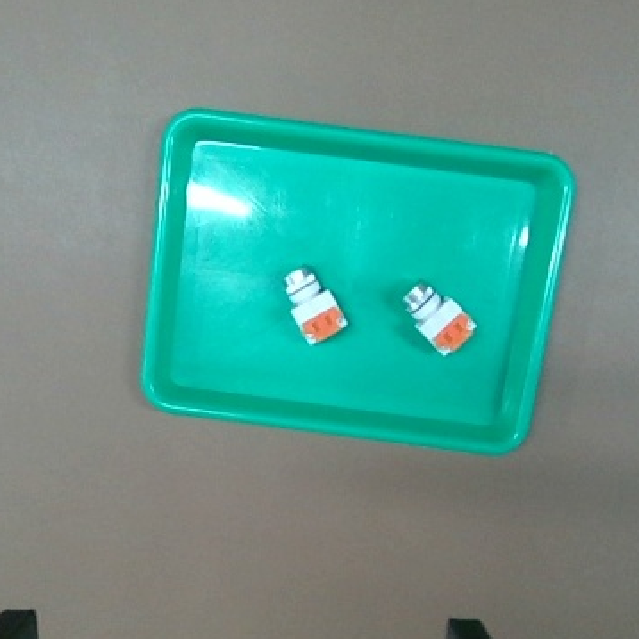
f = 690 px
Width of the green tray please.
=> 13.2 inches.
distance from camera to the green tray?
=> 23.2 inches.
